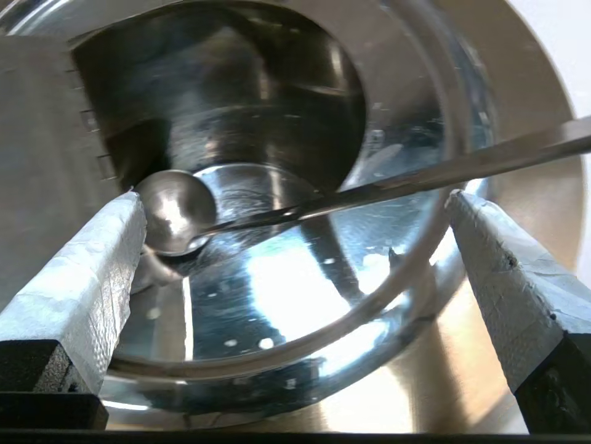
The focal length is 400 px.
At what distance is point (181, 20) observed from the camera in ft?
0.621

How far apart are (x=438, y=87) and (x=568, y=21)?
0.093 meters

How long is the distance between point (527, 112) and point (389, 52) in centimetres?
6.7

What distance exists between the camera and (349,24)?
0.198m

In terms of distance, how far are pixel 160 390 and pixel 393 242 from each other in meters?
0.094

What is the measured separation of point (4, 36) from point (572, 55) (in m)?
0.266

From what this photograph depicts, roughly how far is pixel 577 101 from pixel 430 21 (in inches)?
3.10

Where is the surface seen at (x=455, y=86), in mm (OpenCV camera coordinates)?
(71, -61, 186)

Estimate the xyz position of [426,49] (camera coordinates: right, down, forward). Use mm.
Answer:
(60, -80, 191)

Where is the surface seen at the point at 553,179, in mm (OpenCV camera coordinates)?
(109, -18, 178)

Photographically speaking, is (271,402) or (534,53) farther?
(534,53)

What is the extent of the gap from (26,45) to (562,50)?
9.98 inches

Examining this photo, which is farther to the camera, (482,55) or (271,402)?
(482,55)

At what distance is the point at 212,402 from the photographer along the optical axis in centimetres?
12.4

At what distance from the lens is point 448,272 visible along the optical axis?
0.144 metres

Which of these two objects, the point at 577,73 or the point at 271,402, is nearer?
the point at 271,402

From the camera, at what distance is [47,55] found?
16.8 cm

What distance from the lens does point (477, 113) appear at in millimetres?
186

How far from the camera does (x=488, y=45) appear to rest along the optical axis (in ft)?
0.646

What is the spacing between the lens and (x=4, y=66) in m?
0.158

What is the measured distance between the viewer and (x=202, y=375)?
127mm
